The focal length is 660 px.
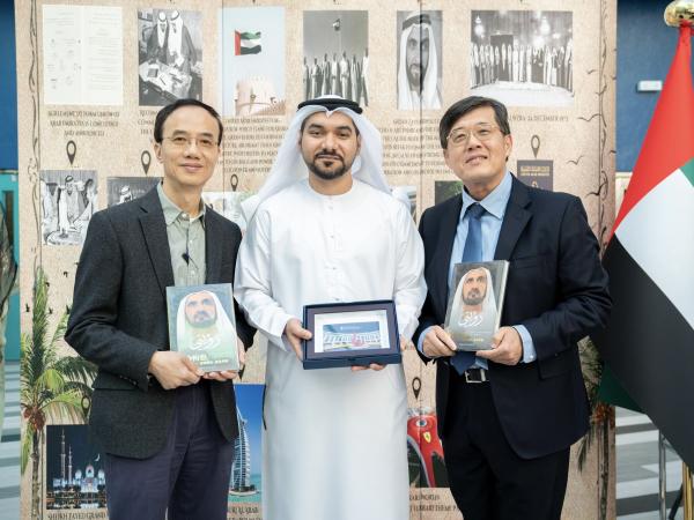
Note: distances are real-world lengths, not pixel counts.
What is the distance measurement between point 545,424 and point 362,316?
2.58 ft

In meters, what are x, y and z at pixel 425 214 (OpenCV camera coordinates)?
(0.35, -0.20, 2.91)

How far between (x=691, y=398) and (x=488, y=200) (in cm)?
151

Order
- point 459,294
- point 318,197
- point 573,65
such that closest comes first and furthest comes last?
1. point 459,294
2. point 318,197
3. point 573,65

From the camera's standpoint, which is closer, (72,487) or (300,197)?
(300,197)

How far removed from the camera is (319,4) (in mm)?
4039

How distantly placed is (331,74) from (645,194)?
1943 mm

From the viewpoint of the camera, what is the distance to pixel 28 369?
4.05 meters

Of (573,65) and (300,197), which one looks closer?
(300,197)

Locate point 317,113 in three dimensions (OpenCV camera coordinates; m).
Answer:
(-0.12, -0.61, 2.74)

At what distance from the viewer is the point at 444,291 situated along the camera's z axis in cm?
259

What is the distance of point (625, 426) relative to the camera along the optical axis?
24.9ft

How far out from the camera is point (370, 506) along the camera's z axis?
2.71 m

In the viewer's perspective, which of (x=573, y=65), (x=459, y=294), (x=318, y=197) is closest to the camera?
(x=459, y=294)

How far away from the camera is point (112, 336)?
227 cm

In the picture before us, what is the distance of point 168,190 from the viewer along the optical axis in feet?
8.23

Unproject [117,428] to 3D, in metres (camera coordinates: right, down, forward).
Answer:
(-0.80, 0.59, 2.30)

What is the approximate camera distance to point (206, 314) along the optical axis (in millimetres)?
2303

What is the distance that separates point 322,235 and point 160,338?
80 cm

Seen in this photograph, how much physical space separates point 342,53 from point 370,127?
143 centimetres

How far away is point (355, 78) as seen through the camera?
4.05 m

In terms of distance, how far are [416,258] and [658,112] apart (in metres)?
1.63

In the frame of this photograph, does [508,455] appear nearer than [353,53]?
Yes
